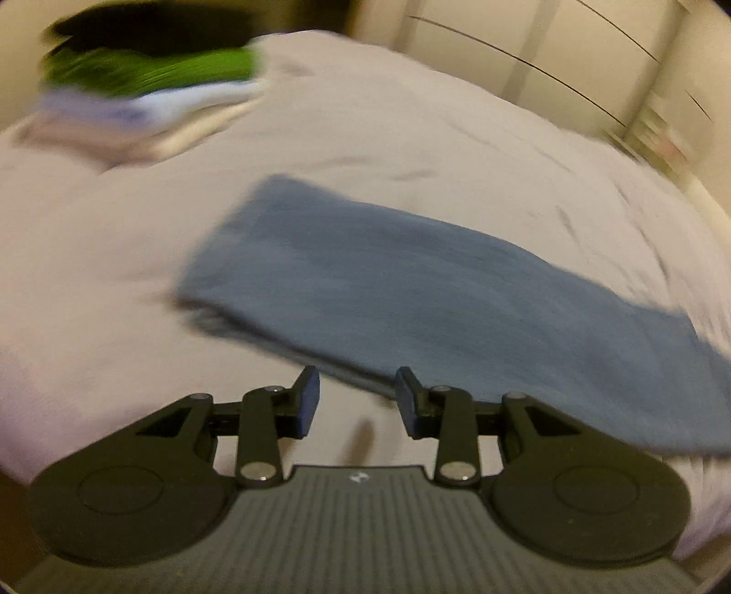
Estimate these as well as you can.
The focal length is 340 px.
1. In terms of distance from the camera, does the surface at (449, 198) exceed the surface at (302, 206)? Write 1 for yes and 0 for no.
1
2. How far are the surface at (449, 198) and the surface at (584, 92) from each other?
85.8 inches
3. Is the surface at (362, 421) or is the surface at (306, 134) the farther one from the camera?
the surface at (306, 134)
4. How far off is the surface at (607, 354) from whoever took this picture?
10.0 inches
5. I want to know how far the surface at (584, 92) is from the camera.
63.2 inches
